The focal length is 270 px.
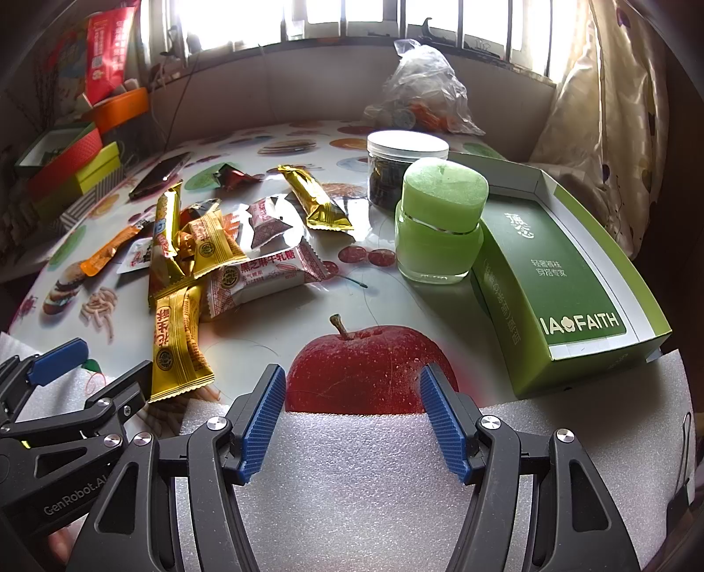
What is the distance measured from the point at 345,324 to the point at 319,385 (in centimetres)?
3.7

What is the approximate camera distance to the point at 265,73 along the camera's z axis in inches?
17.77

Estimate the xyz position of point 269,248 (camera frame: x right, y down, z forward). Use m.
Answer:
(-0.057, -0.036, 0.181)

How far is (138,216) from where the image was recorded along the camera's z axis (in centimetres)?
25.3

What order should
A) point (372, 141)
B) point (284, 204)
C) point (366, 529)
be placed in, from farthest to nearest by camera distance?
point (284, 204) → point (372, 141) → point (366, 529)

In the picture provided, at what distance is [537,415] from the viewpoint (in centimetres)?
9.8

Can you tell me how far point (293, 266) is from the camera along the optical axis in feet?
0.506

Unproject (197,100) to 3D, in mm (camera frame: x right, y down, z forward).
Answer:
(-386, -502, 462)

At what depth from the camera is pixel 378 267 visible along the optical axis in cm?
17.6

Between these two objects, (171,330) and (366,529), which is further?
(171,330)

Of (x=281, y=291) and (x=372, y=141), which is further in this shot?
(x=372, y=141)

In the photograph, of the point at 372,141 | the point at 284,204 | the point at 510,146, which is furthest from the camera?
the point at 510,146

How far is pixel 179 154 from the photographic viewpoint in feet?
1.436

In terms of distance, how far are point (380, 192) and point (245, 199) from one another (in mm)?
137

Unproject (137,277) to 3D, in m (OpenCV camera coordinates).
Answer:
(-0.178, -0.018, 0.175)

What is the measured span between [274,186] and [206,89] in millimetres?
523

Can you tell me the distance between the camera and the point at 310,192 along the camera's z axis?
20.2 centimetres

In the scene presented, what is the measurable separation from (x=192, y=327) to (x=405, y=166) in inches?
7.21

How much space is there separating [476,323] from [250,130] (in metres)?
0.622

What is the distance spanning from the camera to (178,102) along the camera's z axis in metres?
0.451

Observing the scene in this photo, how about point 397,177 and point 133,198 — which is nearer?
point 397,177

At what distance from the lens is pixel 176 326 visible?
0.121 meters

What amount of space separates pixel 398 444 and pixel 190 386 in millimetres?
98
